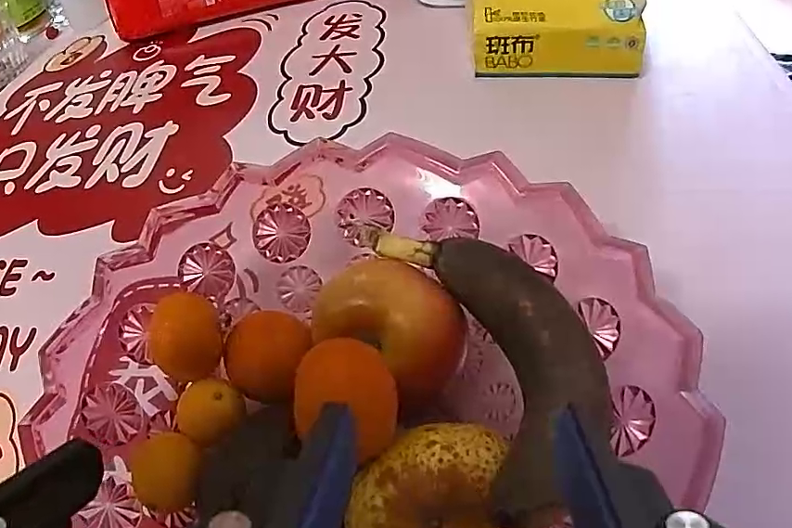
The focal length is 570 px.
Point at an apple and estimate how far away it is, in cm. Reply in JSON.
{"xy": [394, 318], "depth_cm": 21.5}
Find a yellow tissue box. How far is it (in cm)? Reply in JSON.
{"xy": [558, 26], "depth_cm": 37.8}
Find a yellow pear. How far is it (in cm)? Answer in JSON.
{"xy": [431, 481], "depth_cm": 17.6}
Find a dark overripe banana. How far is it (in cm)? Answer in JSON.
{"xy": [538, 318], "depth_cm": 21.5}
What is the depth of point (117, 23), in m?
0.464
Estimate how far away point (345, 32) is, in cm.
46.7
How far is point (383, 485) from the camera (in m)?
0.177
